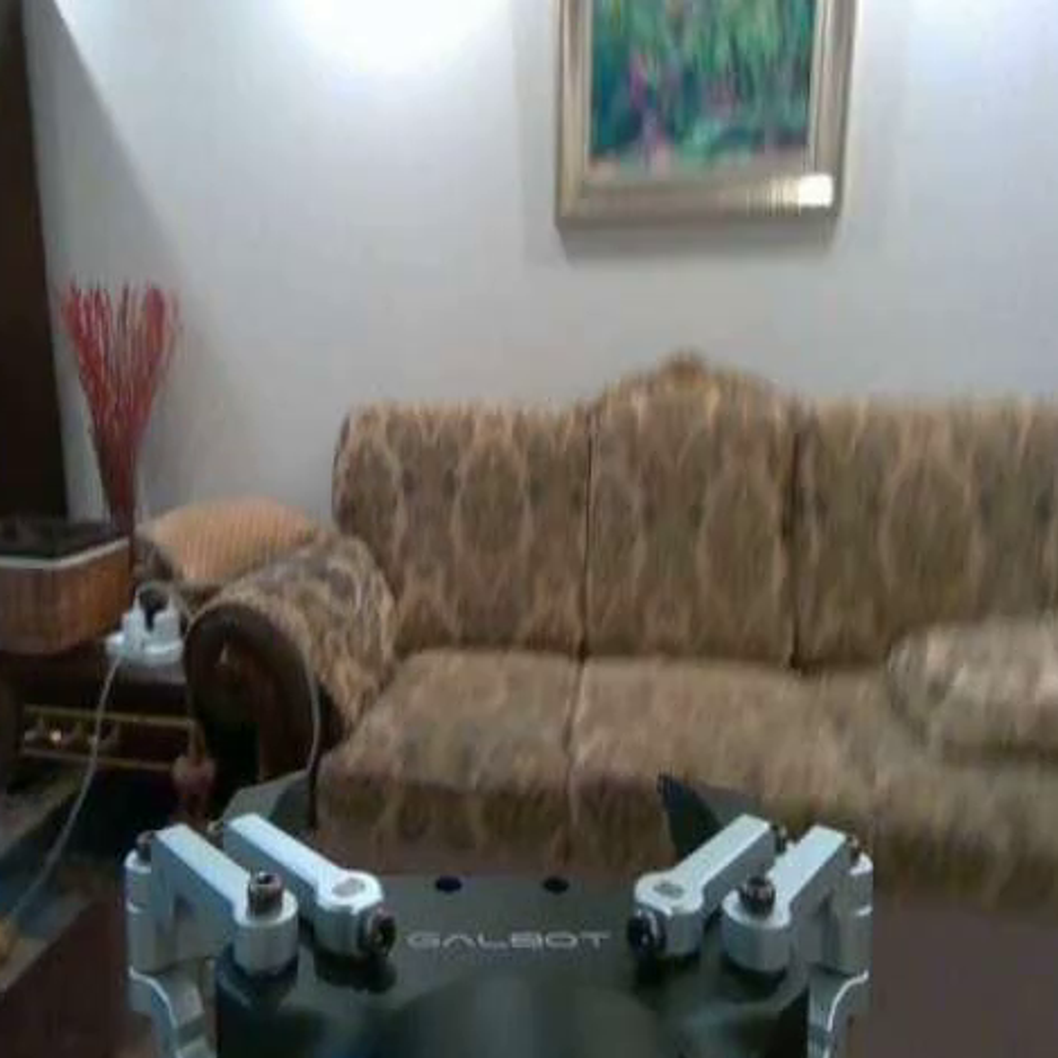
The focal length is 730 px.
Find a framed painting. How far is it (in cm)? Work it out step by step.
Location: (702, 107)
Edge pixels: (560, 111), (844, 111)
Size in pixels = 844 - 560 = 284 px
Real size: about 77.5 cm
Depth = focal length * real size / size in pixels = 730 * 77.5 / 284 = 199.2 cm
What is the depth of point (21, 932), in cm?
170.5
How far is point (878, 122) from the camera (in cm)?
198.8
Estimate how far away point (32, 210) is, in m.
2.466
